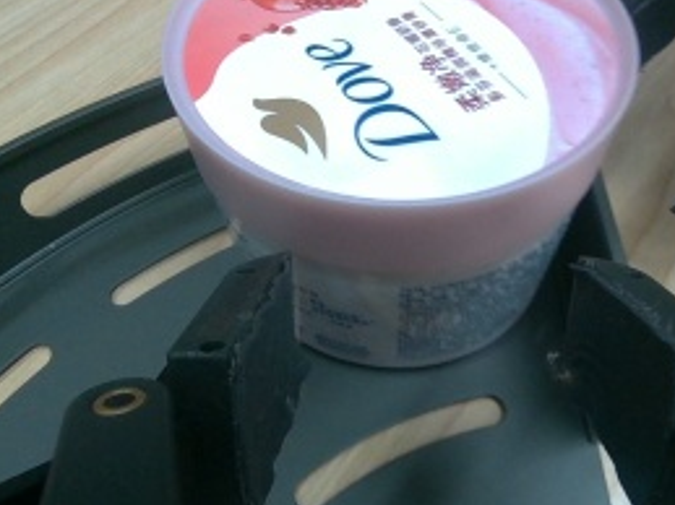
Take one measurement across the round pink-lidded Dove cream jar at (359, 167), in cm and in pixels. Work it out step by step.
Physical size ≈ 7.6 cm
Edge pixels: (199, 167), (598, 167)
Size in pixels = 598 - 199 = 399 px
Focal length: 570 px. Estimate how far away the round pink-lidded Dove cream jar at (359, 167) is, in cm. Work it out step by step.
Distance = focal length * physical size / size in pixels = 570 * 7.6 / 399 = 10.9 cm
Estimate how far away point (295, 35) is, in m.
0.12
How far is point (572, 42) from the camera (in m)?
0.12
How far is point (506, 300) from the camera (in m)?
0.14
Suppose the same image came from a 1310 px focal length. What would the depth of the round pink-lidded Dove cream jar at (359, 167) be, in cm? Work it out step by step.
Distance = focal length * physical size / size in pixels = 1310 * 7.6 / 399 = 25.0 cm
